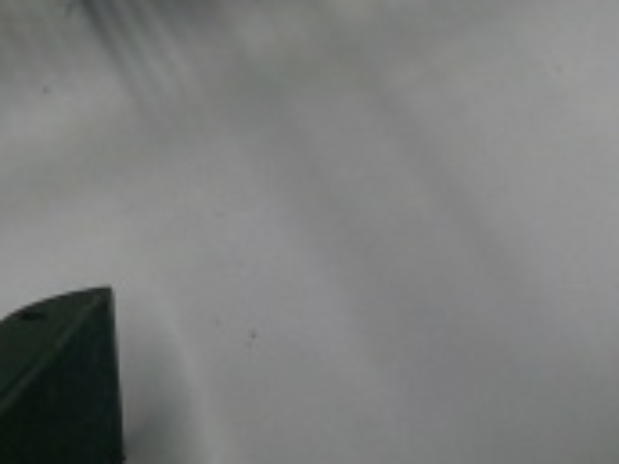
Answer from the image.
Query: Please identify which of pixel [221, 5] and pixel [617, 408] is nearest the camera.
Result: pixel [617, 408]
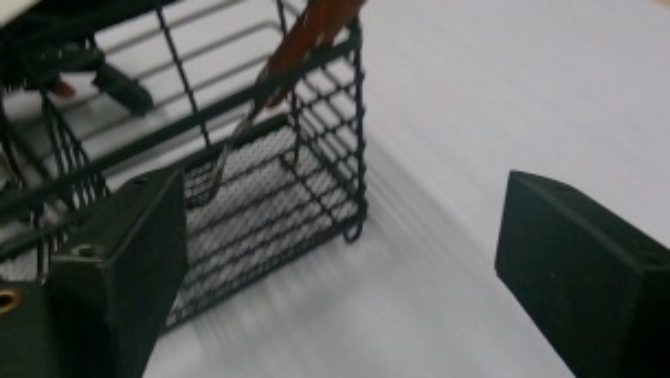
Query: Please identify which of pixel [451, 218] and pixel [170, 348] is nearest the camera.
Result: pixel [170, 348]
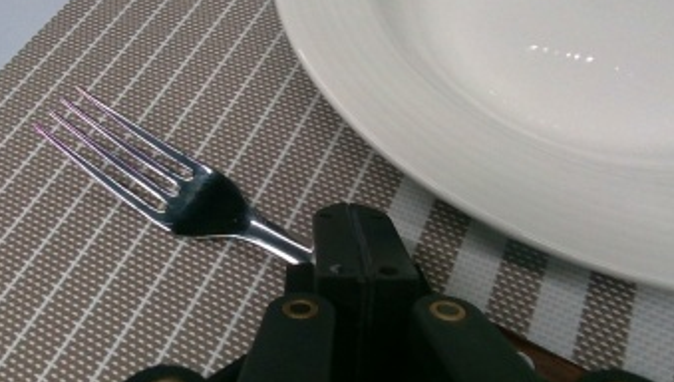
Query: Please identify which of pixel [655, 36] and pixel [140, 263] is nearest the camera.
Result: pixel [140, 263]
